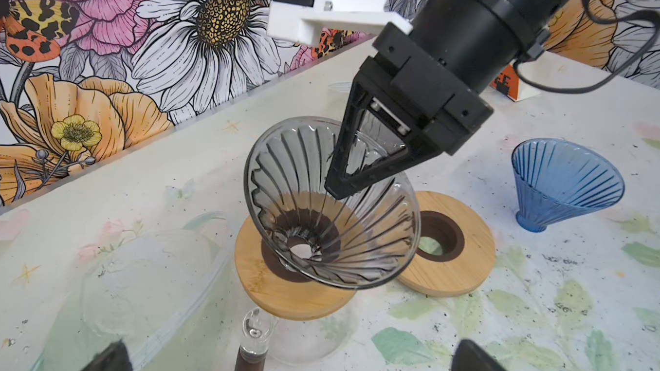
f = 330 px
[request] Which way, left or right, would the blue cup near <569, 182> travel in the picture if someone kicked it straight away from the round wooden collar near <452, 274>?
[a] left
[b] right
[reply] [b] right
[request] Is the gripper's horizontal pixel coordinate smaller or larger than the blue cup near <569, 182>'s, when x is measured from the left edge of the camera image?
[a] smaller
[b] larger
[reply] [a] smaller
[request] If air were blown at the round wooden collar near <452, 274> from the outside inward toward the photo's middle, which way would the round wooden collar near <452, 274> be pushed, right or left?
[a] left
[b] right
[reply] [a] left
